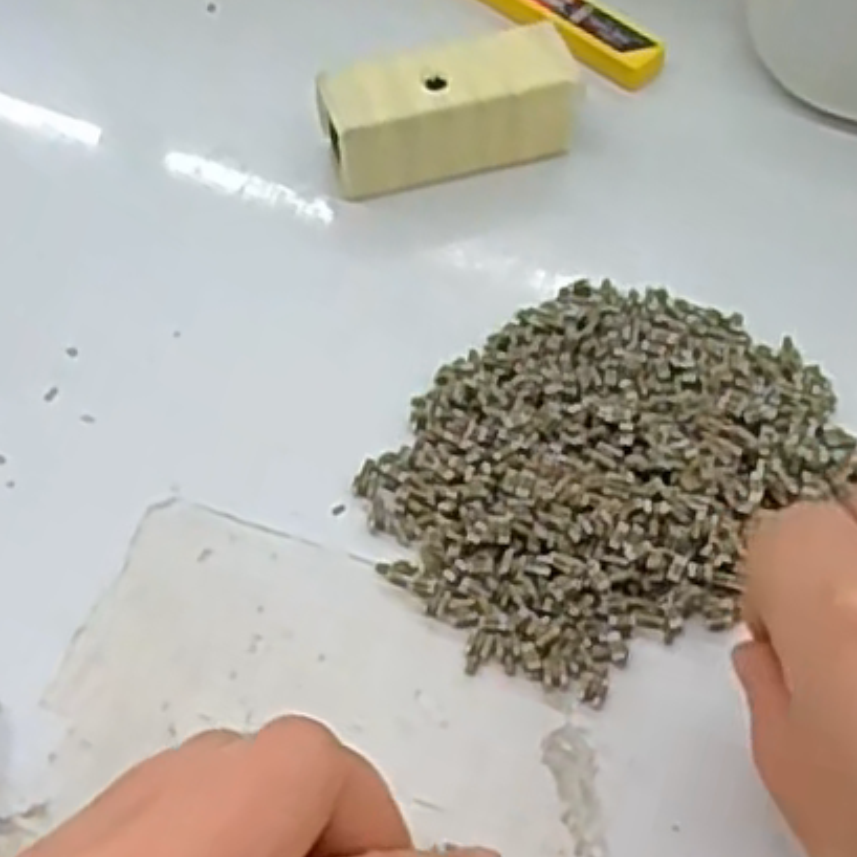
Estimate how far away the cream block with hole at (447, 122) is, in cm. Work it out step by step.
Edge pixels: (324, 130), (580, 73)
True span: about 7.0 cm
Apparent span = sqrt((580 - 324)^2 + (130 - 73)^2) = 262 px
Focal length: about 1270 px
Distance from the camera = focal length * true span / apparent span = 1270 * 7.0 / 262 = 33.9 cm
